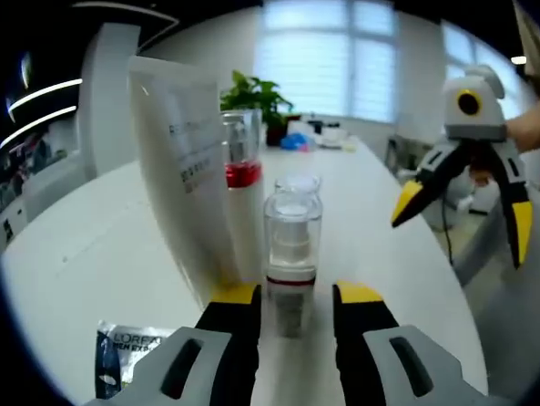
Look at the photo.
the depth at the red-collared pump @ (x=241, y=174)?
122 mm
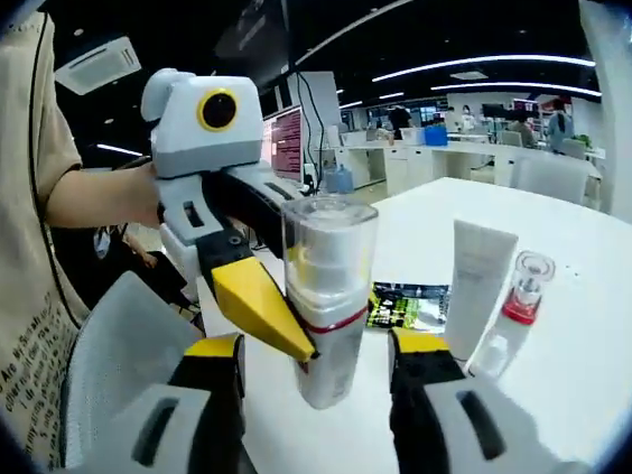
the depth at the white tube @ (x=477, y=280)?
167 mm
